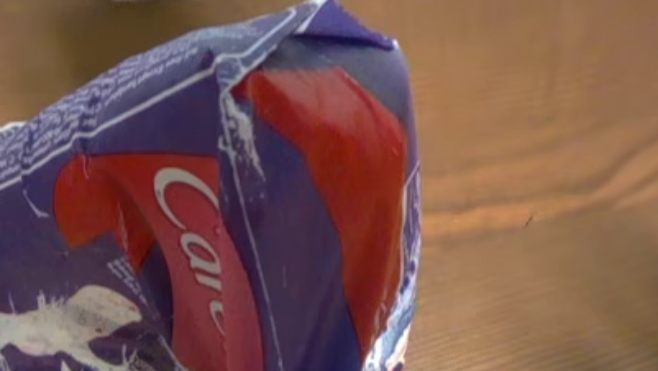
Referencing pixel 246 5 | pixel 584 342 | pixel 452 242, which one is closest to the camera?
pixel 246 5

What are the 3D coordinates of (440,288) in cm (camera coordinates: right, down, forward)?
(7.1, 6.6, 35.2)

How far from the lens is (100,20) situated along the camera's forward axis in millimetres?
292

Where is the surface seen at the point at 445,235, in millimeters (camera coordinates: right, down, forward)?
(74, 33, 356)

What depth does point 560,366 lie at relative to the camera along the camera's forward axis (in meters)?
0.378

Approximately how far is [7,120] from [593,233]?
386mm

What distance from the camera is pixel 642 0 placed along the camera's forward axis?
428 mm

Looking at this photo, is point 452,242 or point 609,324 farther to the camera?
point 609,324

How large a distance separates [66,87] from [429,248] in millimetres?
239

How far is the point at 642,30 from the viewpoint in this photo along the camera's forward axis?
1.398 feet

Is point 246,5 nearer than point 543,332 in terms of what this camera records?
Yes

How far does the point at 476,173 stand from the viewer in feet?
1.206

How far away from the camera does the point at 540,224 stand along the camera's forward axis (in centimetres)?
38.1

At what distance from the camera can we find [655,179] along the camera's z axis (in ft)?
1.375

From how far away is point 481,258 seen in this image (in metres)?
0.364

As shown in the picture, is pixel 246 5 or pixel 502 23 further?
pixel 502 23

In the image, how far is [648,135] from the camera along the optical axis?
0.420 metres

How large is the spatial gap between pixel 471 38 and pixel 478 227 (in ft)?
0.417

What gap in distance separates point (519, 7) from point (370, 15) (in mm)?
114

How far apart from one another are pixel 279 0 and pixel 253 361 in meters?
0.299

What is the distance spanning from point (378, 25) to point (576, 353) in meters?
0.262

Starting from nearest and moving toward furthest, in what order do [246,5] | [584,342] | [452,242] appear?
1. [246,5]
2. [452,242]
3. [584,342]

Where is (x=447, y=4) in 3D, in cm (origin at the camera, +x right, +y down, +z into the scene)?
(7.8, -12.1, 37.0)
